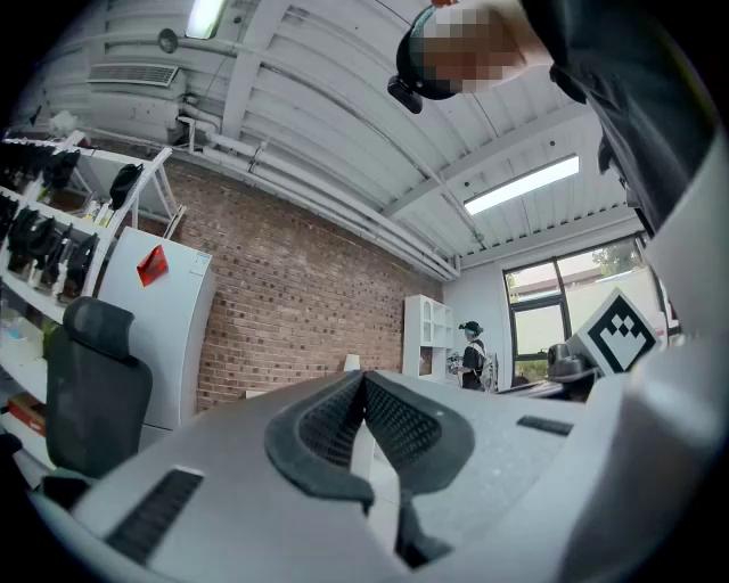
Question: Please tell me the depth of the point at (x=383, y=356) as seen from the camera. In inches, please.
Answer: 80.0 inches

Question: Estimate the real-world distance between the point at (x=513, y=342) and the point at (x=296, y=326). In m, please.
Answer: 3.284 metres

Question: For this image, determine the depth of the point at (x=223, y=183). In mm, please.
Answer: 1174 millimetres

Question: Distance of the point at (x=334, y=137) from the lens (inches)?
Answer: 49.5 inches

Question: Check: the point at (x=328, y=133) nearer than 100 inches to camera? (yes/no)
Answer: yes

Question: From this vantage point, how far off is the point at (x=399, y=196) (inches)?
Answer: 75.4 inches

